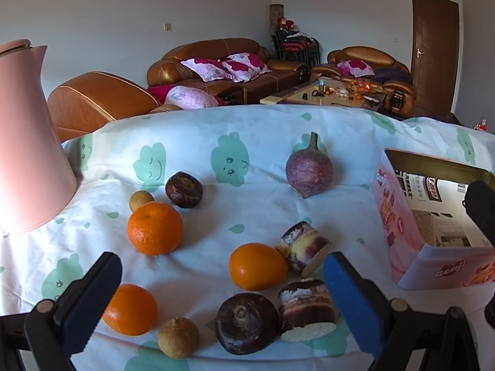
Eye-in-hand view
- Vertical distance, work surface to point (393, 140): 2 inches
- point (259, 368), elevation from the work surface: 0 inches
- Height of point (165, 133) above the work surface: 2 inches
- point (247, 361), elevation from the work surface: 0 inches
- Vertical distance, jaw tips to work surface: 2 inches
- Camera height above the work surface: 6 inches
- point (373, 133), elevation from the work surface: 2 inches
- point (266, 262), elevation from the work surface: 1 inch
